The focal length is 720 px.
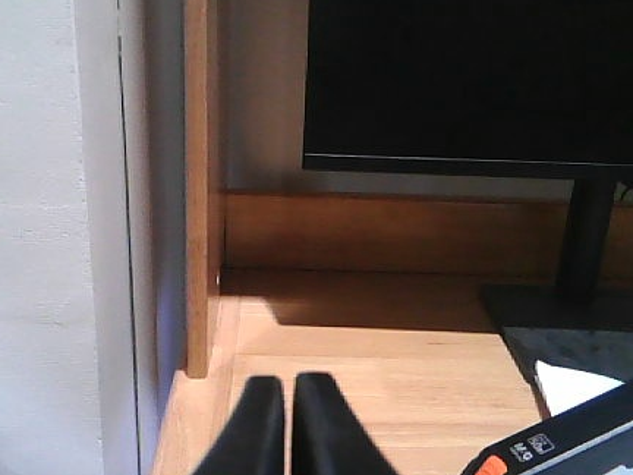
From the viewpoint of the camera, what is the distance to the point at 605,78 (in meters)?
0.53

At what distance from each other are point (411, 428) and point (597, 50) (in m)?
0.30

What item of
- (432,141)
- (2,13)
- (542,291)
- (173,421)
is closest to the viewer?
(2,13)

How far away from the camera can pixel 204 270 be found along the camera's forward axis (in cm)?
51.8

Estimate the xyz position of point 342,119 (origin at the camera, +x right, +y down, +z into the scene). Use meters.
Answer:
(0.019, -0.087, 0.537)

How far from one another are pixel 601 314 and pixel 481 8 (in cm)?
31.4

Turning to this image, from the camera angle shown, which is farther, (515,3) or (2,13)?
(515,3)

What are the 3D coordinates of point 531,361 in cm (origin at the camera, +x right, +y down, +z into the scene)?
(17.2, 9.9, 58.8)

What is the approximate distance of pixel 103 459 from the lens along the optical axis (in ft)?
1.86

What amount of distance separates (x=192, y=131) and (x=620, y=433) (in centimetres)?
31.5

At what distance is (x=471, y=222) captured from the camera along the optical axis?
2.442 feet

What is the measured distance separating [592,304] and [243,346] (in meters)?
0.33

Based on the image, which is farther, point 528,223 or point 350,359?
point 528,223

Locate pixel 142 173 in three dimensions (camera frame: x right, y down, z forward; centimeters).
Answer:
(-15.3, -5.6, 63.3)

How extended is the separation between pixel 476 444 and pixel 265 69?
416mm

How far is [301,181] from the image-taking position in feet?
2.50

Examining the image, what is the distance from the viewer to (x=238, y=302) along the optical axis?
0.68 m

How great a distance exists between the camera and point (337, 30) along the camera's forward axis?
51.8 cm

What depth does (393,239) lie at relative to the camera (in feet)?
2.46

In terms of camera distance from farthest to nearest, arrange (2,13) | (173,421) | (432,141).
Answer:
(432,141) → (173,421) → (2,13)

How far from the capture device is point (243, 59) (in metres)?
0.72

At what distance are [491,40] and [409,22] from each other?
0.06m
